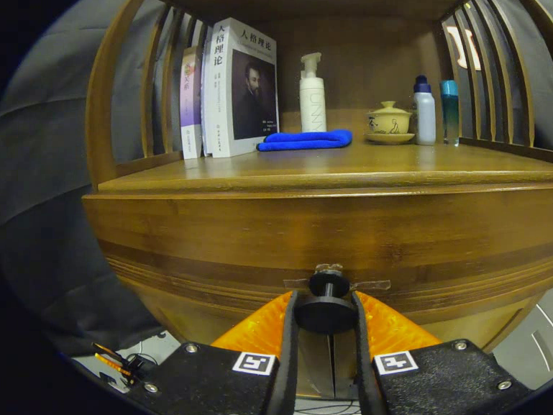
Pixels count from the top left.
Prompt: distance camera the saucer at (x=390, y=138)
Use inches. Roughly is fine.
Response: 13 inches

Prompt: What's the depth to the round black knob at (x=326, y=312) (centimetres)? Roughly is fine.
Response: 12 centimetres

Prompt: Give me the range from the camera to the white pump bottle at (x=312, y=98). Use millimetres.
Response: 357 millimetres

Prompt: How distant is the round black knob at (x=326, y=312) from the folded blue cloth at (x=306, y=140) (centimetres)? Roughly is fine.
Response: 28 centimetres

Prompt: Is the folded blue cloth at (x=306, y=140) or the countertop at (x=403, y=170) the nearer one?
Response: the countertop

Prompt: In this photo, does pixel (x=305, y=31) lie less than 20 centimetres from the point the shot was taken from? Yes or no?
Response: no

